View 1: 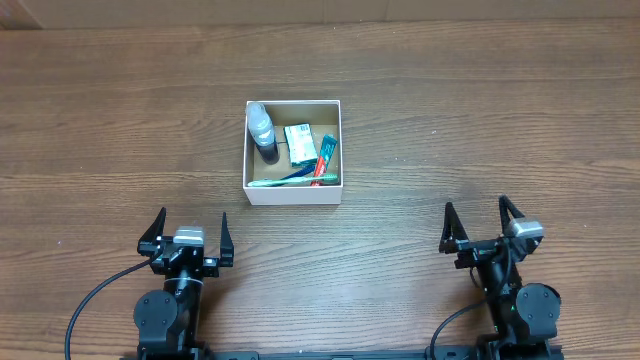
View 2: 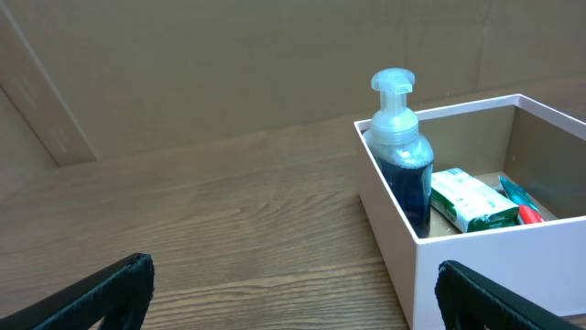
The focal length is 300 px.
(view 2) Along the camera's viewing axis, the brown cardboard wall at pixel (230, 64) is 54.3 cm out.
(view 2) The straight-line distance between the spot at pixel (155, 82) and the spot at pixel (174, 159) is 14.8 cm.
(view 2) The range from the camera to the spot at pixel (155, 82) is 55.1 cm.
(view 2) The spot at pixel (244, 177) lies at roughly 47.6 cm from the camera.
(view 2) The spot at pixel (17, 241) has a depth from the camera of 43.7 cm.
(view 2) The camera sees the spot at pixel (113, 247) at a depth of 38.6 cm.
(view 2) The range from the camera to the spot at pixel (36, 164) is 60.9 cm.
